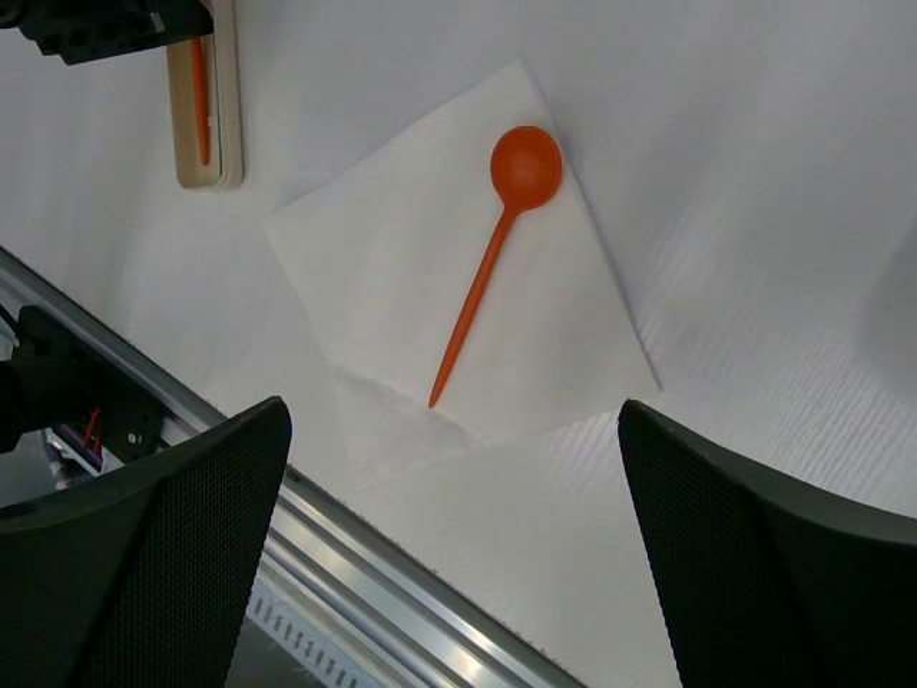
How big is the gap between the gripper tips and the orange spoon at pixel x=526, y=164?
Options: 1785 millimeters | 397 millimeters | 842 millimeters | 187 millimeters

187 millimeters

In a straight line, how far is the napkin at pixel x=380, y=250 from the fingertips?
Options: 230 millimeters | 376 millimeters | 141 millimeters | 616 millimeters

230 millimeters

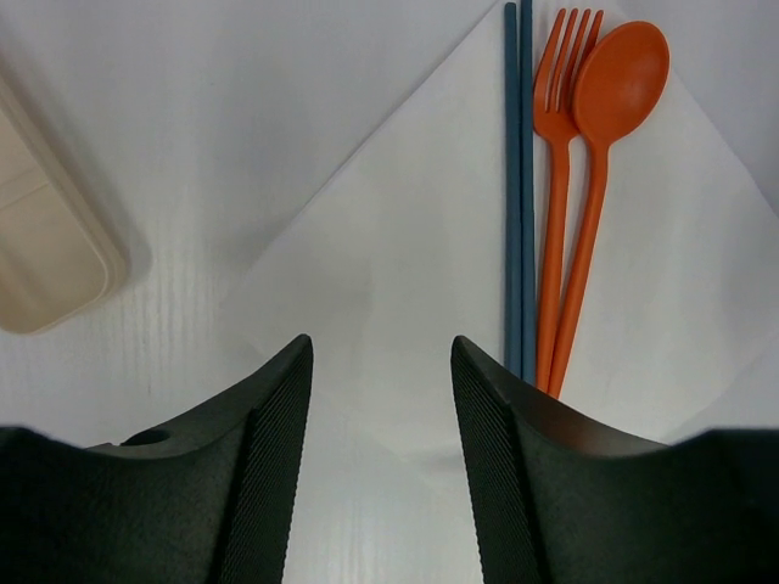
How big is the gap between the gripper tips and the orange fork?
Options: 50 millimeters | 79 millimeters | 32 millimeters | 124 millimeters

124 millimeters

In a straight line, how far is the spoon from the fingertips?
Options: 145 millimeters | 305 millimeters | 69 millimeters | 642 millimeters

145 millimeters

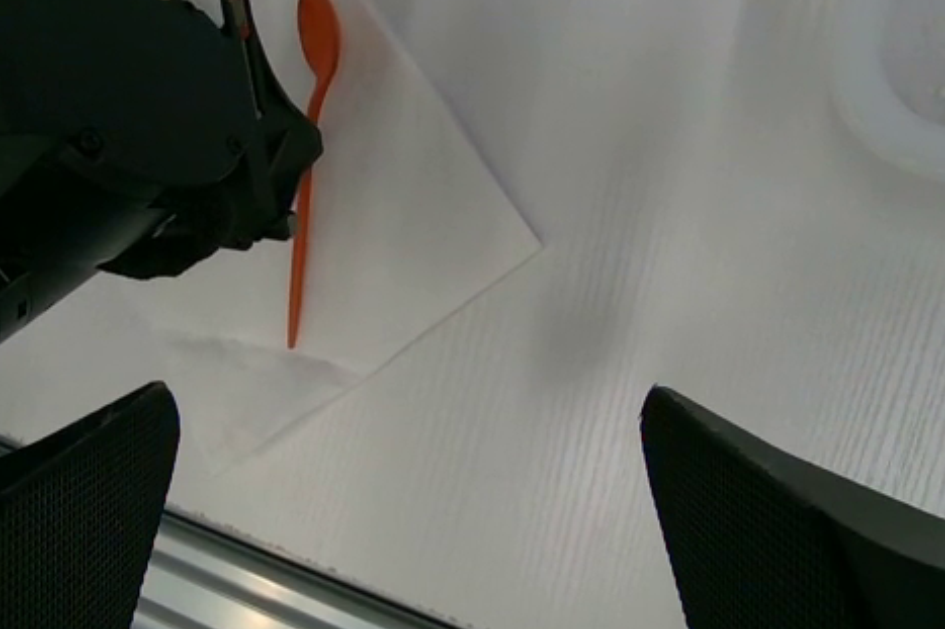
How big is the gap between the gripper tips and the orange spoon at pixel x=318, y=19?
Options: 184 millimeters | 692 millimeters | 286 millimeters | 445 millimeters

286 millimeters

